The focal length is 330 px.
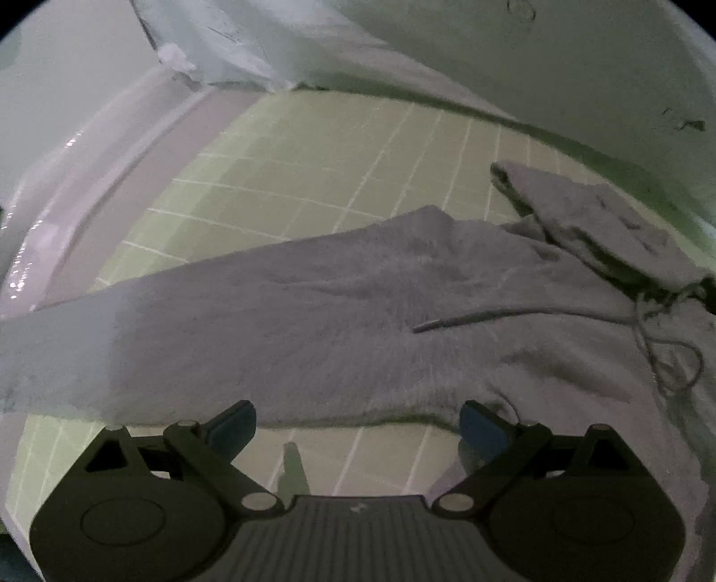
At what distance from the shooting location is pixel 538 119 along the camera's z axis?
11.96 inches

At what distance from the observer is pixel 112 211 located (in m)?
0.28

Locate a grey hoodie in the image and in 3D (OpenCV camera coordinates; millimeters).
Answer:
(403,314), at (25, -2, 216)

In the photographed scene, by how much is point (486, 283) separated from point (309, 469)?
0.540 ft

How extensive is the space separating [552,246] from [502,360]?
10.2cm

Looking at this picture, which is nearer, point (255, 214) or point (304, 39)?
point (255, 214)

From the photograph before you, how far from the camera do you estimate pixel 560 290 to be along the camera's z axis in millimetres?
197

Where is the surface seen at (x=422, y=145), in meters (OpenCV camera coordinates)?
(0.059, -0.176, 0.307)

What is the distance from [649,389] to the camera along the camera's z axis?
0.557 feet

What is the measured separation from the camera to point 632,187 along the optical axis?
271mm

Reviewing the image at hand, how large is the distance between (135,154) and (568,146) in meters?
0.55

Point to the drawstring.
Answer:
[662, 354]

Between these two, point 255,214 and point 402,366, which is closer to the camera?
point 402,366

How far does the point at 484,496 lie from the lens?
0.06m

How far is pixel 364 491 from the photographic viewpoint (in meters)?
0.17

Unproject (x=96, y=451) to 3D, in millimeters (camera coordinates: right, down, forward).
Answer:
(-74, 37, 64)

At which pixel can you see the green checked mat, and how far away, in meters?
(313, 179), 0.282 meters

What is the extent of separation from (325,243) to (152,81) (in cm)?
51.0

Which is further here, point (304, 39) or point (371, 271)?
point (304, 39)

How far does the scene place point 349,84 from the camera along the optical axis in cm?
36.2
